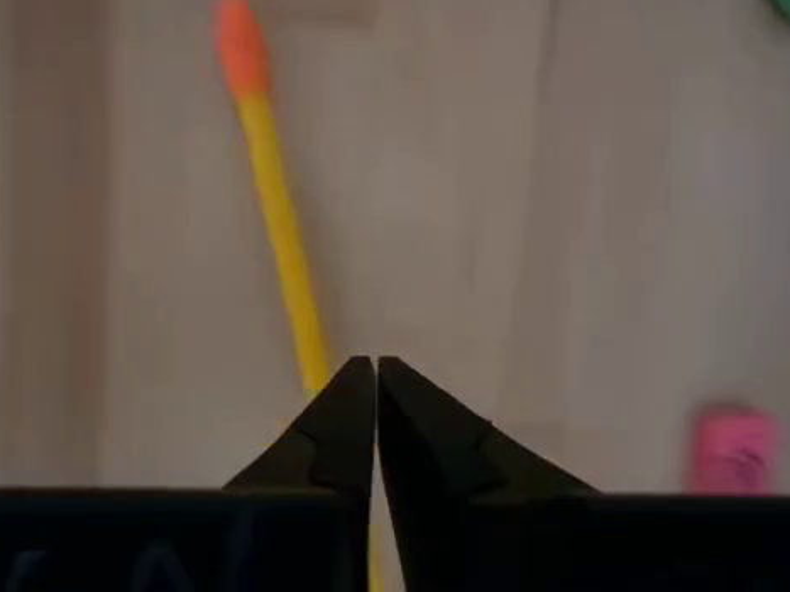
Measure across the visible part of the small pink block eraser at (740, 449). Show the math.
Actual size ≈ 2.8 cm
Opposite edges: (688, 444), (776, 453)
Size in the image = sqrt((776 - 688)^2 + (453 - 444)^2) = 88 px
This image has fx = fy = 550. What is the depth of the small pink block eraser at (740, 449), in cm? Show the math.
Distance from the camera = focal length * actual size / size in the image = 550 * 2.8 / 88 = 17.5 cm
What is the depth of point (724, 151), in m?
0.155
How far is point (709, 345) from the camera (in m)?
0.161
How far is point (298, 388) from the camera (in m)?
0.153
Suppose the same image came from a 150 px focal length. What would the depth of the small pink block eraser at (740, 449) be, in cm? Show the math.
Distance from the camera = focal length * actual size / size in the image = 150 * 2.8 / 88 = 4.8 cm
